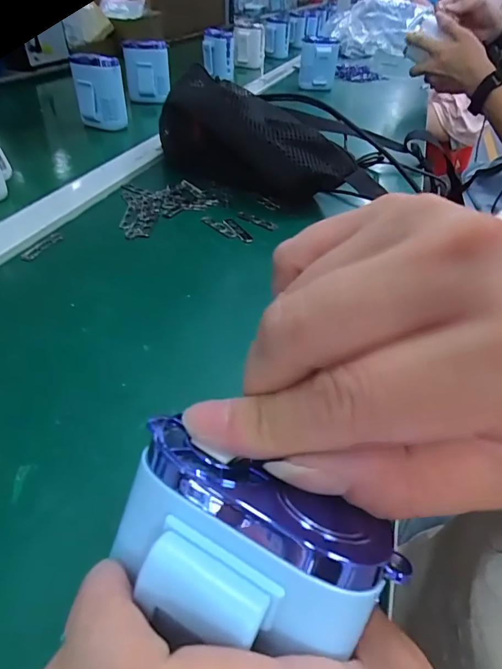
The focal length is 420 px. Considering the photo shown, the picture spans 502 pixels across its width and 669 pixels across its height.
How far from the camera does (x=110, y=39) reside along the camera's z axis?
100.2cm

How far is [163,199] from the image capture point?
1.332 feet

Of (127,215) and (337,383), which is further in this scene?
(127,215)

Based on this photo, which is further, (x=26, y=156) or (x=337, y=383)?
(x=26, y=156)

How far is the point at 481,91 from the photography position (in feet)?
2.115

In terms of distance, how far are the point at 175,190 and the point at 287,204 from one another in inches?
4.44

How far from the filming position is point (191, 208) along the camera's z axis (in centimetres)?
39.5

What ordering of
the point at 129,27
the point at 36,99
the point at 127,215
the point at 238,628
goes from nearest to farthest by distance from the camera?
the point at 238,628 → the point at 127,215 → the point at 36,99 → the point at 129,27

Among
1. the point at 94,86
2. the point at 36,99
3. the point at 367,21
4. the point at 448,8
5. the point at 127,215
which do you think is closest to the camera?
the point at 127,215

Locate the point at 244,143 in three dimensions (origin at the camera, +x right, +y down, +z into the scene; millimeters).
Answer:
(-6, -175, 380)

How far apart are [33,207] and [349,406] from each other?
393 millimetres

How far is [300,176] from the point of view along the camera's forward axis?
377 millimetres

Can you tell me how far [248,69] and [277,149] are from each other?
0.751 m

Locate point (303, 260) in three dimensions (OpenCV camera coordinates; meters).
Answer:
(0.016, -0.023, 0.128)

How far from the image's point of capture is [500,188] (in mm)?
756

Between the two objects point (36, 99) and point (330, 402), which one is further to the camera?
point (36, 99)

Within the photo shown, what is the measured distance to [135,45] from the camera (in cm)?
63.9

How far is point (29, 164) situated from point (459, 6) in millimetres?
836

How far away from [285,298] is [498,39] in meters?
0.948

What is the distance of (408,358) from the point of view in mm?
89

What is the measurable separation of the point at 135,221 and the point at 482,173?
0.709 m

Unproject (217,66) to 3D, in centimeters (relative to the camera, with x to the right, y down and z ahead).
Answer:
(-7.0, -55.4, 85.9)

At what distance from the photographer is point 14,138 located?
803 mm
